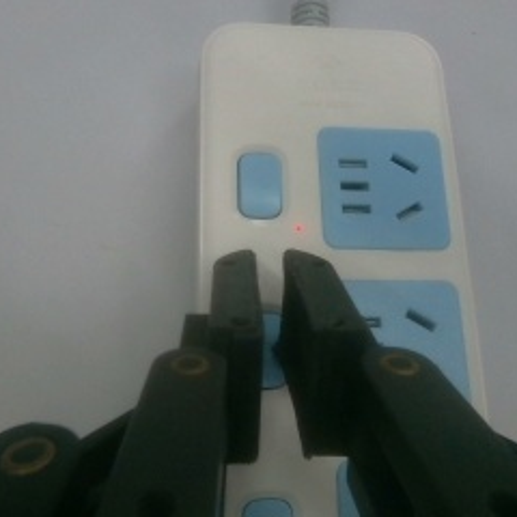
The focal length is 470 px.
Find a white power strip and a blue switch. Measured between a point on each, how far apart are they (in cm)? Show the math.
White power strip: pixel (328, 169), depth ≈ 12.5 cm
Blue switch: pixel (257, 164), depth ≈ 12.4 cm
Gap across the image ≈ 1.9 cm
Depth gap = 12.5 − 12.4 = 0.1 cm
Straight-line distance = √(gap across the image² + depth gap²) = √(1.9² + 0.1²) = 1.9 cm
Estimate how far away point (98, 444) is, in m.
0.060
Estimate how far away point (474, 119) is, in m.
0.167
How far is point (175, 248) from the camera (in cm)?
14.7
